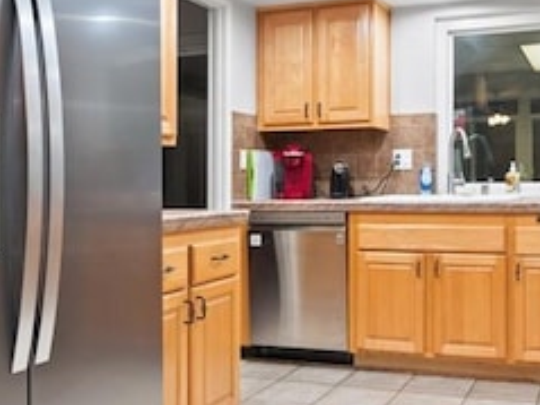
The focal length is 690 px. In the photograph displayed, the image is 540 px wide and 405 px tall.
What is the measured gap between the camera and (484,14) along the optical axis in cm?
412

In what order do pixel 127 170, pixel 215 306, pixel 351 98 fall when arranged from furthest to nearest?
pixel 351 98, pixel 215 306, pixel 127 170

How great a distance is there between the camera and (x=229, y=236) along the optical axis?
267 cm

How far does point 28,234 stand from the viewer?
4.84ft

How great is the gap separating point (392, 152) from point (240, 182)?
96cm

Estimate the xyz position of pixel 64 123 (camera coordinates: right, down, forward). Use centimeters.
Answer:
(-43, -17, 162)

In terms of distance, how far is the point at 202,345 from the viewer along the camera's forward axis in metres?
2.48

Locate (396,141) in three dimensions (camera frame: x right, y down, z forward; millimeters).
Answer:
(815, -383, 4338)

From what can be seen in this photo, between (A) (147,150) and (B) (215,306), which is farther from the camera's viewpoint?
(B) (215,306)

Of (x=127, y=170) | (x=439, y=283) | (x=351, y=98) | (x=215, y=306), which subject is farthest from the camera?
(x=351, y=98)

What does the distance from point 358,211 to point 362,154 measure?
0.90 metres

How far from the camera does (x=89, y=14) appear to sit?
5.60ft

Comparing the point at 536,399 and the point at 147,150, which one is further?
the point at 536,399

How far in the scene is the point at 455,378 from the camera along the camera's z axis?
340 centimetres

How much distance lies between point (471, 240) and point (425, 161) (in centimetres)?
102

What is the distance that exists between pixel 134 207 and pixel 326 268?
202 centimetres

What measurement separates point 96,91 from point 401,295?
221 centimetres

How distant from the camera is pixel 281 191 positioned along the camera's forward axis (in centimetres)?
450

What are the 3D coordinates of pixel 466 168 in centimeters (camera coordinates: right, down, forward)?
(123, -21, 420)

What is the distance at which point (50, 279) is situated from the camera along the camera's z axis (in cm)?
152

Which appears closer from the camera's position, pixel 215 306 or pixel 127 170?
pixel 127 170

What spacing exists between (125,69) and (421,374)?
2.38 meters

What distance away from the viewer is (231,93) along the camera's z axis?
426 cm
